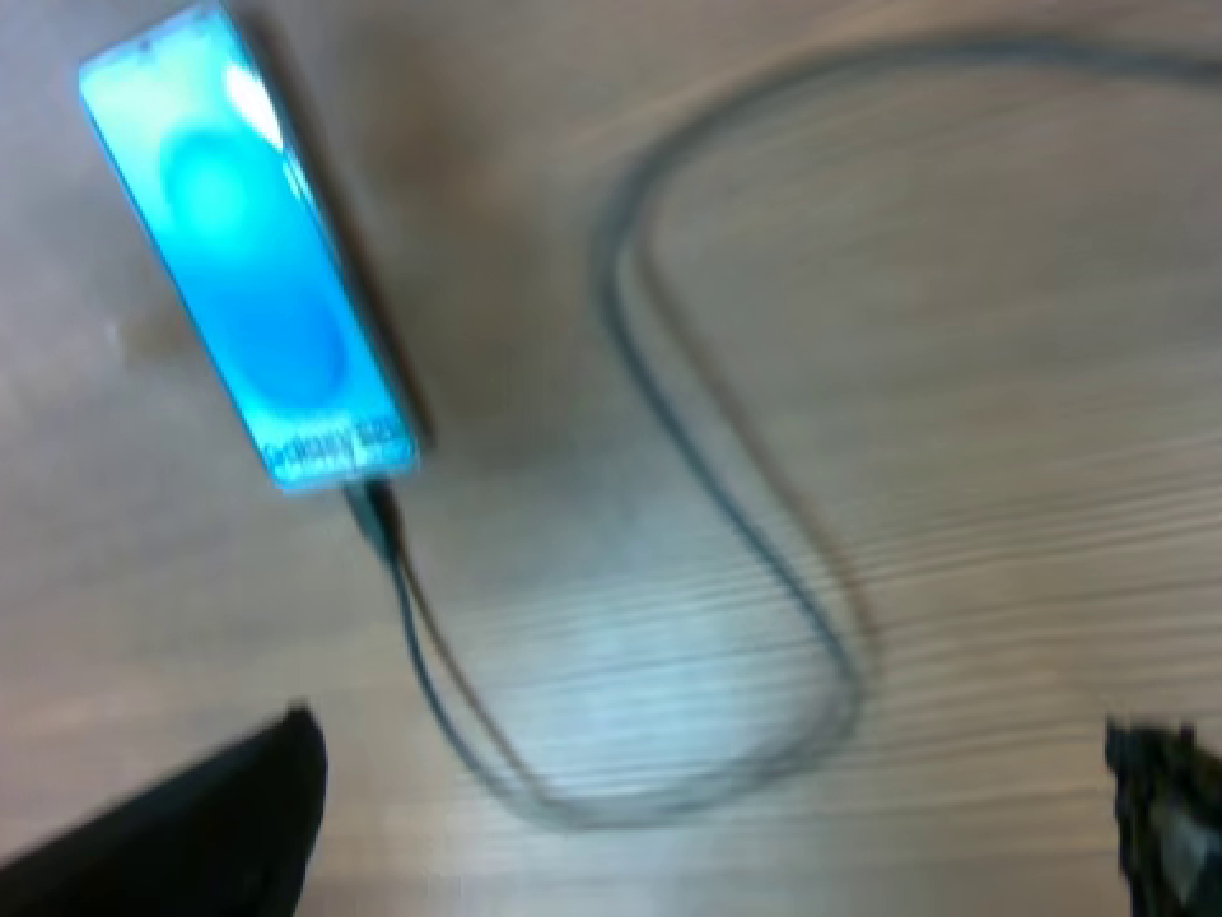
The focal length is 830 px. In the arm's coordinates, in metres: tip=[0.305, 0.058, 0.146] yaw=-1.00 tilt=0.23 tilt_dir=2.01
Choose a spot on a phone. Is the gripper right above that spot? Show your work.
Phone: pixel (197, 128)
Where the gripper would land: (849, 370)
Offset right in the picture: about -0.199 m
Offset up in the picture: about 0.064 m
Picture right, in the arm's axes = (cos(yaw), sin(yaw)) = (cos(-1.00), sin(-1.00)) = (0.540, -0.841)
Picture up, in the arm's axes = (-sin(yaw), cos(yaw)) = (0.841, 0.540)
Move = offset right * picture right + offset up * picture up = -0.199 * (0.540, -0.841) + 0.064 * (0.841, 0.540) = (-0.054, 0.202) m
Goal = tip + move = (0.305, 0.058) + (-0.054, 0.202) = (0.251, 0.260) m
Distance to move = sqrt((-0.054)^2 + 0.202^2) = 0.209 m
Lined up (within 0.02 m)? 0.209 >= 0.02, so no
